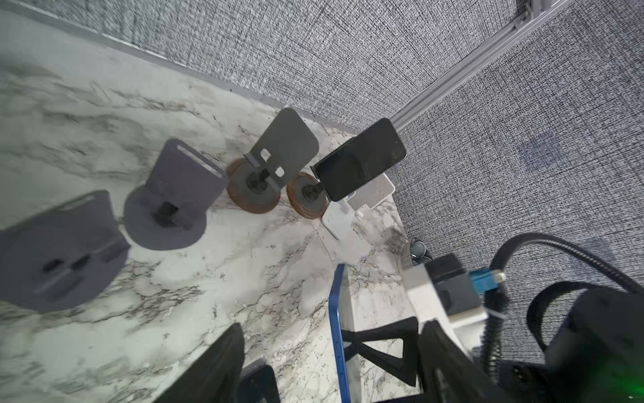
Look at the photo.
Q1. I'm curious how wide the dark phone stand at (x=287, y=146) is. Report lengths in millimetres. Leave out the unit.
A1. 70

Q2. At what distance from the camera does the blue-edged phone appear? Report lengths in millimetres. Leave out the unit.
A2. 176

